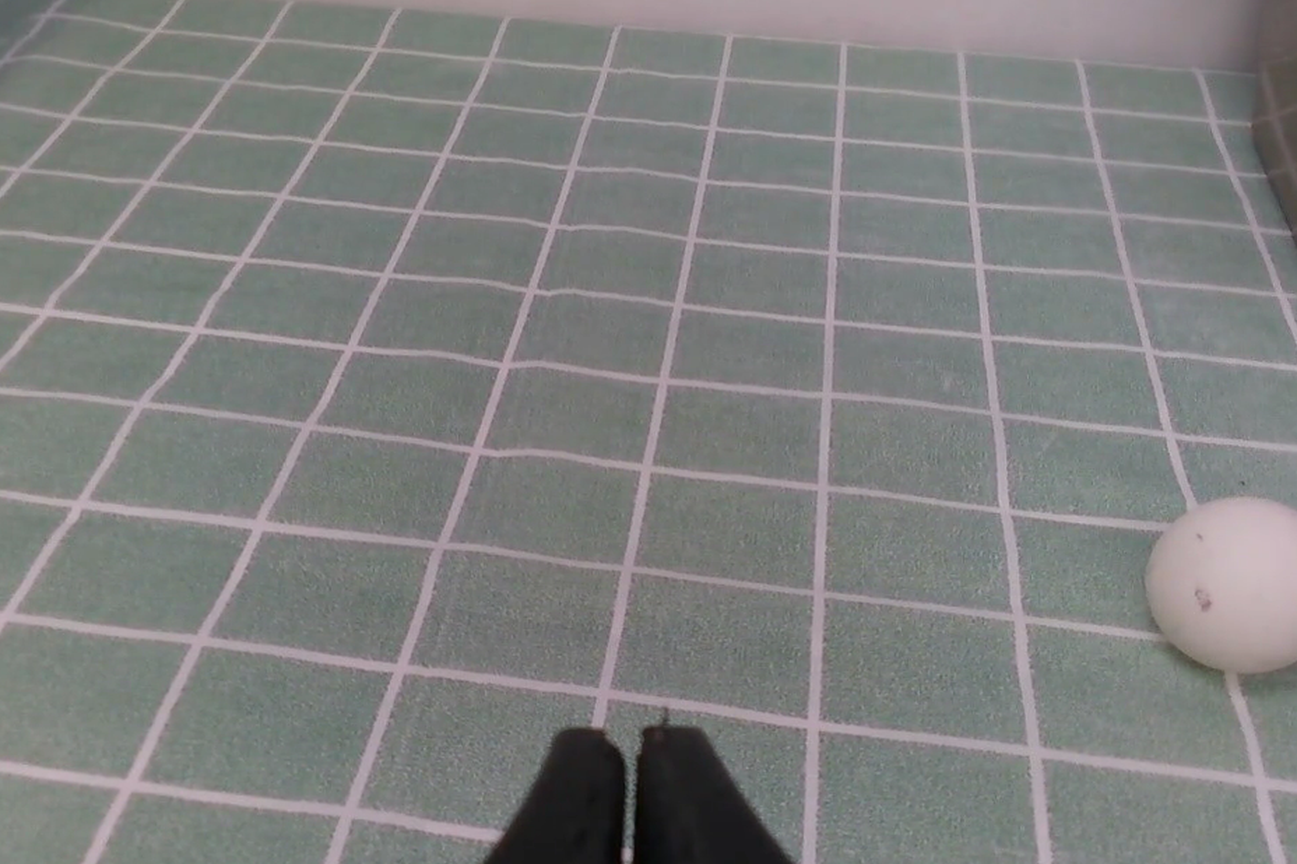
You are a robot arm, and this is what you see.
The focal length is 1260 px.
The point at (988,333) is 0.0 cm above the table.
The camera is 23.3 cm above the table.
